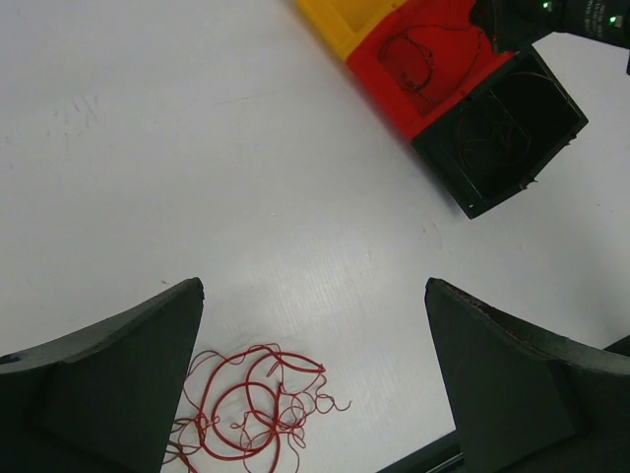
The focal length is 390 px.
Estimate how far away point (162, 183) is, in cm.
40.8
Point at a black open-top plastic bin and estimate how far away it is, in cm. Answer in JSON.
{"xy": [488, 147], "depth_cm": 50.9}
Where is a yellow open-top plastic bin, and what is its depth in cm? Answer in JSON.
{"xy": [331, 17], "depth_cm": 44.1}
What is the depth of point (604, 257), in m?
0.538
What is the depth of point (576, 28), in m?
0.271
